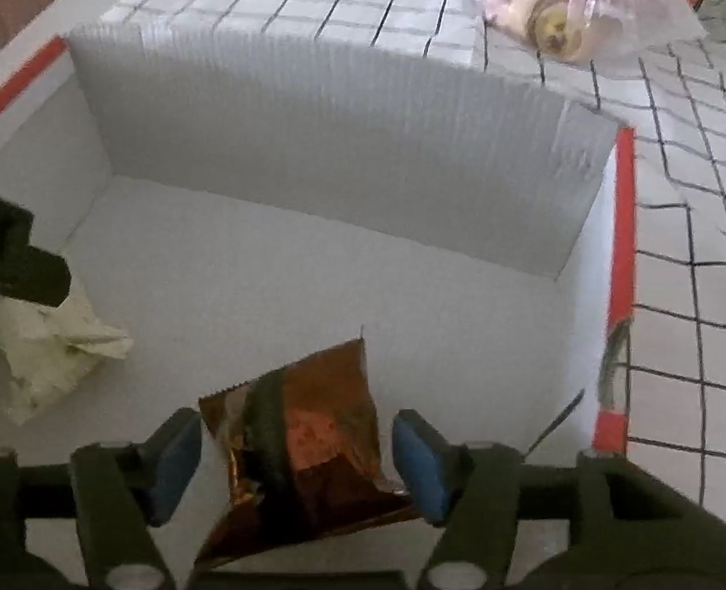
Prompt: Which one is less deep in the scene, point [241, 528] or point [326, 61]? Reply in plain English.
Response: It's point [241, 528].

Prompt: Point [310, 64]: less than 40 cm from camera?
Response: Yes

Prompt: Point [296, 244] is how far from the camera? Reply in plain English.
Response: 28.0 cm, roughly.

